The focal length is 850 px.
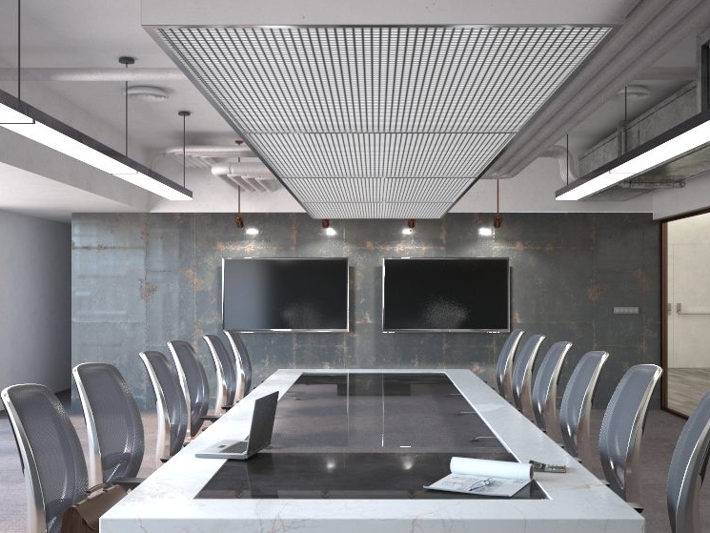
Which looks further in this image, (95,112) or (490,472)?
(95,112)

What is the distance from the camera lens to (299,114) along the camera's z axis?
3.74 metres

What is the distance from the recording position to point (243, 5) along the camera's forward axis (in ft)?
7.93

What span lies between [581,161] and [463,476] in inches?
311

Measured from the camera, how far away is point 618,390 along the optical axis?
172 inches

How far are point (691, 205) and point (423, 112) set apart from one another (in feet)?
22.3

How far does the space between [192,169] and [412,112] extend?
7.71 meters

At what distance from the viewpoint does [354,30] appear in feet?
8.27

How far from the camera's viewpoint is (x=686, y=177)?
8550mm

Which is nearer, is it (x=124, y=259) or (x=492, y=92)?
(x=492, y=92)

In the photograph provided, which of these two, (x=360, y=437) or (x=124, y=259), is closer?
(x=360, y=437)

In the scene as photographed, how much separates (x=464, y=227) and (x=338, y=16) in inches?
339

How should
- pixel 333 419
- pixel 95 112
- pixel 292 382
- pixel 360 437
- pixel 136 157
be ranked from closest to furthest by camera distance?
pixel 360 437 < pixel 333 419 < pixel 292 382 < pixel 95 112 < pixel 136 157

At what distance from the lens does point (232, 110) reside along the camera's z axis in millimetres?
3650

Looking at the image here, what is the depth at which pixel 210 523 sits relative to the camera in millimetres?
2929

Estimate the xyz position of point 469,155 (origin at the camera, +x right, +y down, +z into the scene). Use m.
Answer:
(0.66, -0.64, 4.87)

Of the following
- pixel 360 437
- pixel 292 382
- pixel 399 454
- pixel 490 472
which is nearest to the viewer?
pixel 490 472

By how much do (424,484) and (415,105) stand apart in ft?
5.15

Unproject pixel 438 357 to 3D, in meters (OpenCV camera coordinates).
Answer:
(1.08, 1.17, 10.85)

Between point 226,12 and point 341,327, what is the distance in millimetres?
8484

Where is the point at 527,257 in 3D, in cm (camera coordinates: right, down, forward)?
(222, -11, 1086)

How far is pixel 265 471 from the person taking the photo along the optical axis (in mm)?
3698

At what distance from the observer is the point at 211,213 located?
11.0 m
